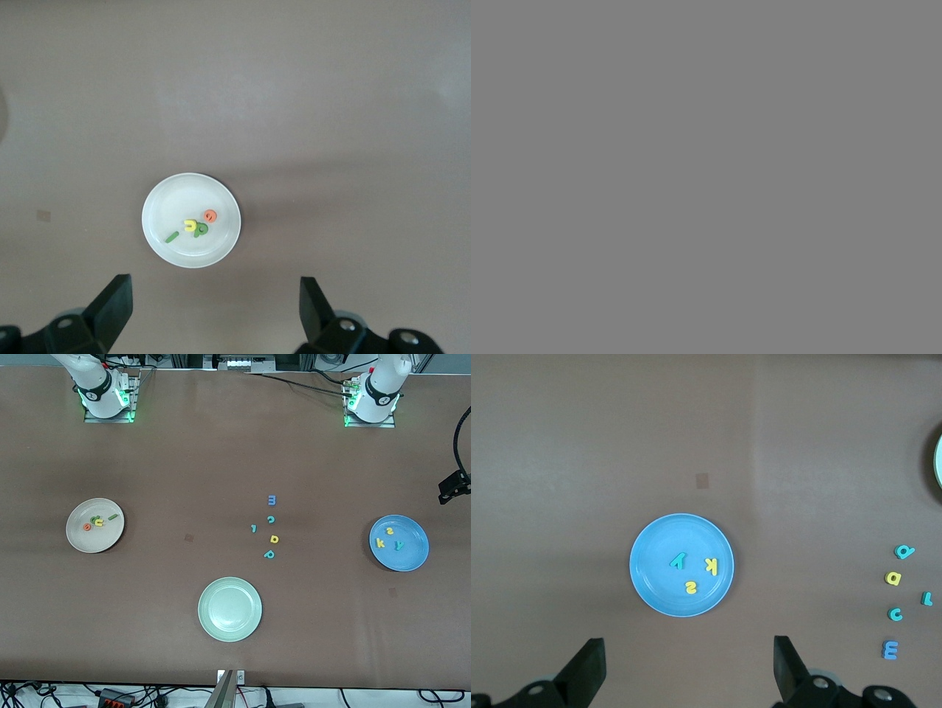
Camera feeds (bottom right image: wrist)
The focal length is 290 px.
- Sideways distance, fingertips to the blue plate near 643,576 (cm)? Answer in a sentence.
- For the fingers to line up with the blue plate near 643,576, the hand should shift 11.6 cm to the left.
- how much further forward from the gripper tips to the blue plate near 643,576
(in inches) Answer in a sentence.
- To be level with the blue plate near 643,576, the gripper must still advance 15.3 in.
